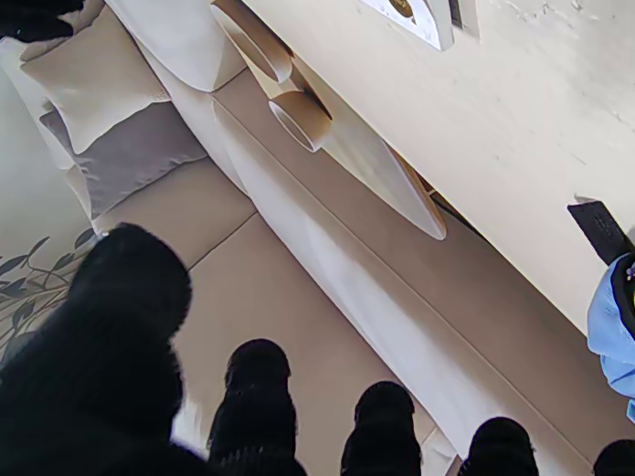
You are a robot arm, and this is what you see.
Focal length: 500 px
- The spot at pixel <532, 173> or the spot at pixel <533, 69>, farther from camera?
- the spot at pixel <532, 173>
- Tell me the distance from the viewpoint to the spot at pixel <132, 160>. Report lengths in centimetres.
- 84.7 centimeters
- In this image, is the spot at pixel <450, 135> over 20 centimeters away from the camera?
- yep
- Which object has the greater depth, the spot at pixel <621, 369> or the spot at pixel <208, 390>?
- the spot at pixel <208, 390>
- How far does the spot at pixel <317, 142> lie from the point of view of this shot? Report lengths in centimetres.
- 74.7 centimeters
